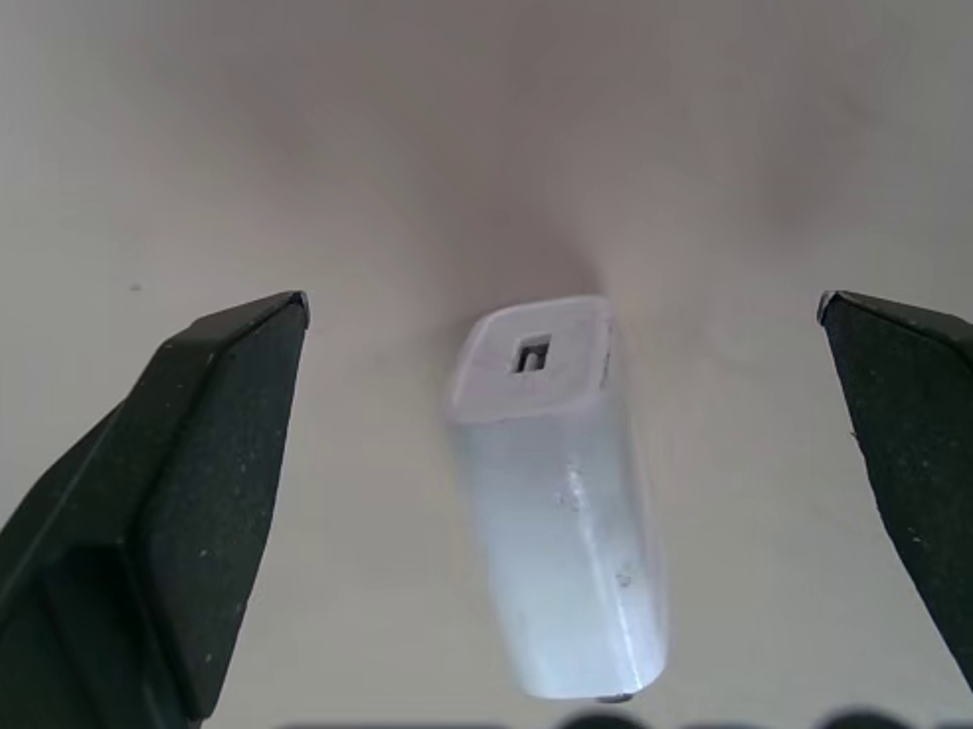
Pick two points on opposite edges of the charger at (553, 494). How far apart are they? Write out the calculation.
True size ~ 5.8 cm
Edge pixels: (518, 307), (592, 697)
Size in the image = sqrt((592 - 518)**2 + (697 - 307)**2) = 397 px
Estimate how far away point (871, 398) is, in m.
0.092
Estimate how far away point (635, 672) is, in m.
0.109
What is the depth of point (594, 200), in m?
0.128
